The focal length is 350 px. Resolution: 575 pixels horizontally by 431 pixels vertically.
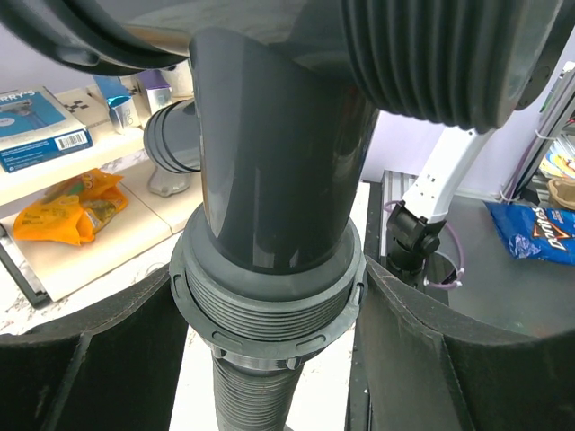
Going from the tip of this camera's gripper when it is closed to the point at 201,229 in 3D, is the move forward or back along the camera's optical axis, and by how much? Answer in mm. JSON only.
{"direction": "back", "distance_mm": 40}

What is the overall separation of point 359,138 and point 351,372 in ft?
1.723

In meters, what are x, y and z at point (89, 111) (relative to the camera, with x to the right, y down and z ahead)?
(-0.349, -0.188, 0.606)

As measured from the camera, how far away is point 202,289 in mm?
103

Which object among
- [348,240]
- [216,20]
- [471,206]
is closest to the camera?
[216,20]

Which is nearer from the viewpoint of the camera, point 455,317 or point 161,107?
point 455,317

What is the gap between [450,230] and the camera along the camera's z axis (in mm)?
772

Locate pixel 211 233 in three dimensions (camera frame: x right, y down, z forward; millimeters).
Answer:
(-23, 4, 103)

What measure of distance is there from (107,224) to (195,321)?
67.0 cm

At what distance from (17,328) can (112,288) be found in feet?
0.476

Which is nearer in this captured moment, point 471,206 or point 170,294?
point 170,294

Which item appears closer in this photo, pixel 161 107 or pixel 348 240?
pixel 348 240

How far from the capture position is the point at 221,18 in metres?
0.064

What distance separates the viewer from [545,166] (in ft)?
3.087

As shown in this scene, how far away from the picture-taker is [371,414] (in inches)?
19.48

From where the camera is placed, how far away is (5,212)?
65.4 cm

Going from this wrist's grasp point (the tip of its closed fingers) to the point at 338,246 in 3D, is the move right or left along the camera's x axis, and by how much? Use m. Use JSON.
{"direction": "right", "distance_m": 0.021}

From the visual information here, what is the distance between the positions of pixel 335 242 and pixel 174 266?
2.15 inches

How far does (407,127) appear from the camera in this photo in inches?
32.75

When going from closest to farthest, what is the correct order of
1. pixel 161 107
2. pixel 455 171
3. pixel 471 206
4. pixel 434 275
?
pixel 455 171 < pixel 161 107 < pixel 434 275 < pixel 471 206

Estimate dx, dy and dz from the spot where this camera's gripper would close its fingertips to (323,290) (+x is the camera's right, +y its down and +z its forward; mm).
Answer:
(17, 2, -44)

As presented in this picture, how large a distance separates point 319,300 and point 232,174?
0.147ft

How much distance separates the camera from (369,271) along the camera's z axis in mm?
123

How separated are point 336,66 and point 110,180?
0.761 metres

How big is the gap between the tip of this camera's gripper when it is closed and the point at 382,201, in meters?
0.730

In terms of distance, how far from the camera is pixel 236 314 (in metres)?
0.101

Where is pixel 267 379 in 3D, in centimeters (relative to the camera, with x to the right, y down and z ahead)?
(-0.9, 6.1, 13.4)
